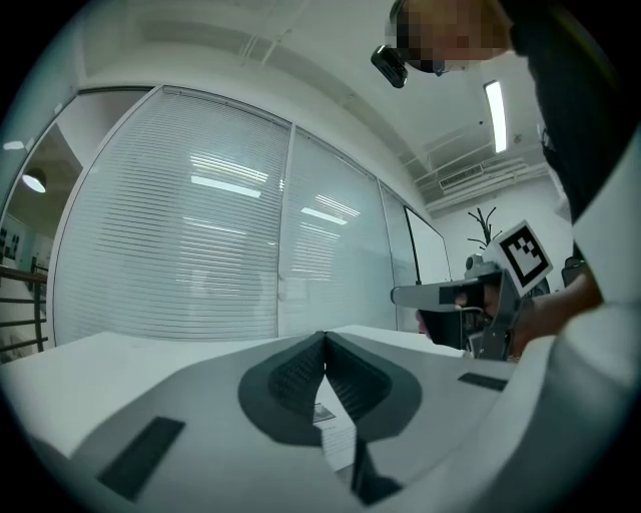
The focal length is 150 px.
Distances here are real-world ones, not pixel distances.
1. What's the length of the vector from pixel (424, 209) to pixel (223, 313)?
Around 336 cm.
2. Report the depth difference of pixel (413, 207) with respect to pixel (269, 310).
146 cm more distance.
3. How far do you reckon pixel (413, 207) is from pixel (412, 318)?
Best guess: 165 cm.
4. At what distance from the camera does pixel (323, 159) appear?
Its depth is about 108 cm.
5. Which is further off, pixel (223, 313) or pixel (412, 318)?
That's pixel (412, 318).
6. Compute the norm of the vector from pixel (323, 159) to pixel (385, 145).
approx 181 cm
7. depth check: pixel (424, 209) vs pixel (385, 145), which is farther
Pixel (424, 209).
